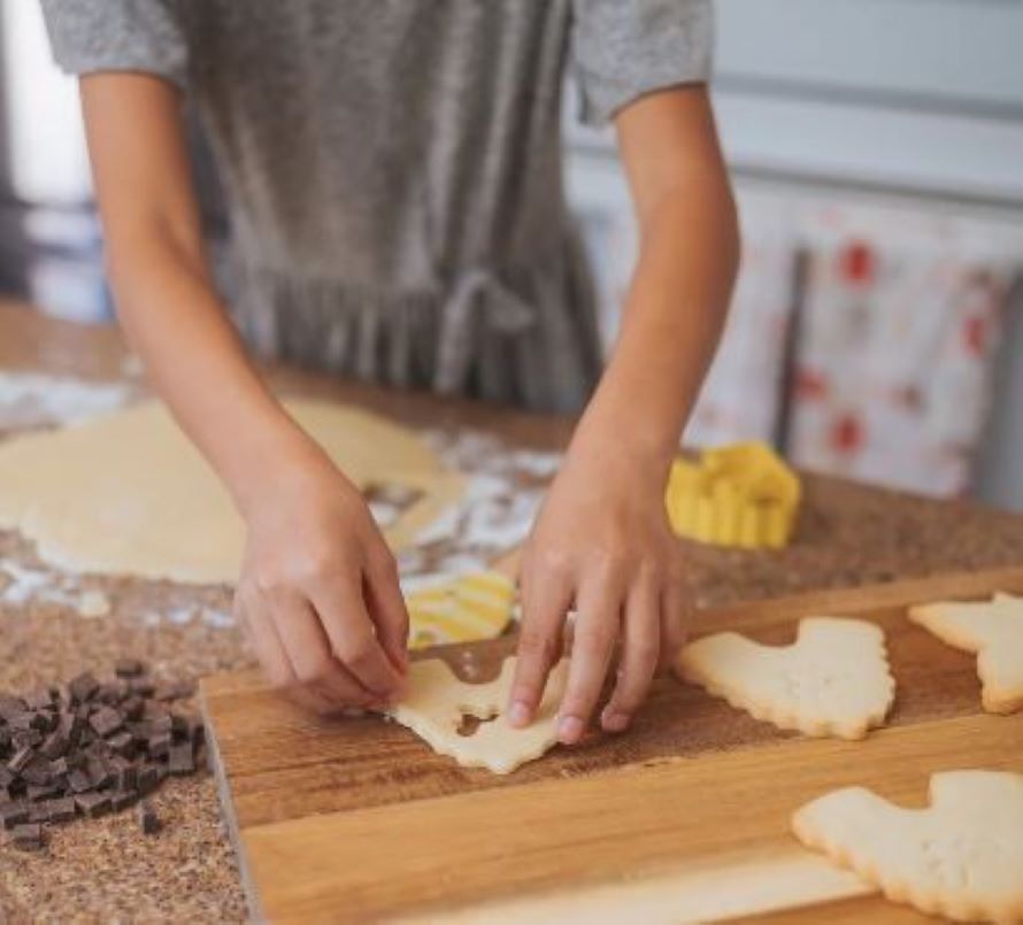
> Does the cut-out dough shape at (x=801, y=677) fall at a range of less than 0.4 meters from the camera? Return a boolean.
False
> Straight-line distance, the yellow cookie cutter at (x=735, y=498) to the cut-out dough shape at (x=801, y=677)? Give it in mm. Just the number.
228
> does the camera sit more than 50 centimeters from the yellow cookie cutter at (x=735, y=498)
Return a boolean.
True
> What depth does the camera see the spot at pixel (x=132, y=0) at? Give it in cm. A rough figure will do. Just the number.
101
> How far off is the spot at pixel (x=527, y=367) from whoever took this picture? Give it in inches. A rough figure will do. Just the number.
53
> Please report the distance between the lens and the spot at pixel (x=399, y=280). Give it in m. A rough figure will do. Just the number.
1.29
